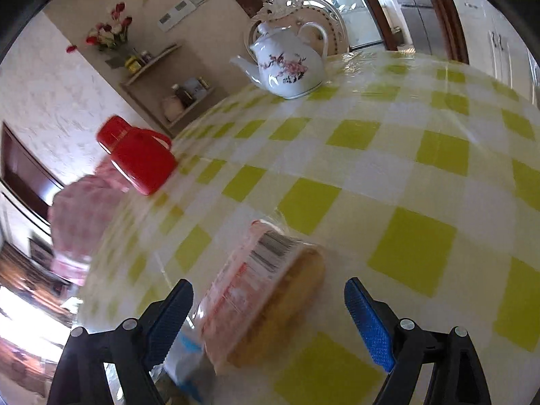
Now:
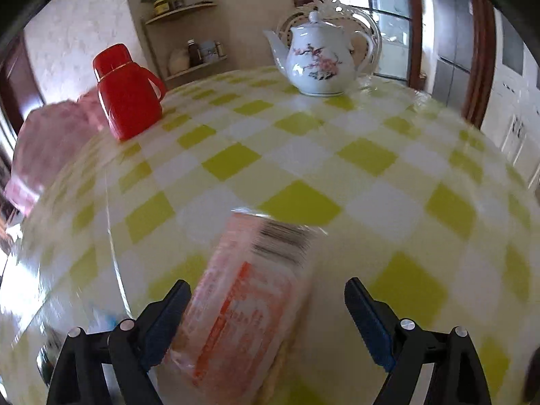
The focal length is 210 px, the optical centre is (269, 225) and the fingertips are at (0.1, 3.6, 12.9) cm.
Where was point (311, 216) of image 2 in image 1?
[315, 205]
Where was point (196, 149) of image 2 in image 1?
[214, 181]
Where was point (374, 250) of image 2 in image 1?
[374, 216]
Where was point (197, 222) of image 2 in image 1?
[231, 240]
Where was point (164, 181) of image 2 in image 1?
[197, 216]
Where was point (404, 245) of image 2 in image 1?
[401, 201]
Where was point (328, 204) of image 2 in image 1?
[327, 189]
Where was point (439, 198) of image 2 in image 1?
[428, 145]
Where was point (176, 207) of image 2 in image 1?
[212, 233]
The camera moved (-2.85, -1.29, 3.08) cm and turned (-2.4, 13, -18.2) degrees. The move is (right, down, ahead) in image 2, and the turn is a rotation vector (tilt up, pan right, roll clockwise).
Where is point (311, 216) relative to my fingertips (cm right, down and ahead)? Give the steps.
Same point in image 1: (315, 205)
Lens distortion: small
Without the rotation = (315, 205) rotated by (2.4, -13, 18.2) degrees = (273, 204)
Shift in x = 273 - 311 = -38 px
Pixels from centre = 273 - 269 = 4 px
Depth = (focal length · move right - pixels from centre · move ahead) / shift = (210 · (-2.85) - 4 · 3.08) / (-38) = (-598.5 - 12.32) / (-38) = -610.82 / (-38) = 16.1 cm
Right of the camera = (x - centre x) · depth / focal length = (311 - 269) · 16.1 / 210 = 3.2 cm
Down from the camera = (y - centre y) · depth / focal length = (216 - 225) · 16.1 / 210 = -0.7 cm
From the fingertips = (right, down, depth) - fingertips = (3.2, -0.7, 16.1) - (0.1, 3.6, 12.9) = (3.1, -4.3, 3.2) cm
Between the fingers? no
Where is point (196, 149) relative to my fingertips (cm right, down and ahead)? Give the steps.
Same point in image 1: (214, 181)
Lens distortion: too large to triangulate
Depth by eye ≈ 26.1 cm
Right of the camera ≈ -10.0 cm
Down from the camera ≈ -10.4 cm
From the fingertips = (right, down, depth) - fingertips = (-10.0, -10.4, 26.1) - (0.1, 3.6, 12.9) = (-10.1, -14.0, 13.2) cm
Between the fingers? no
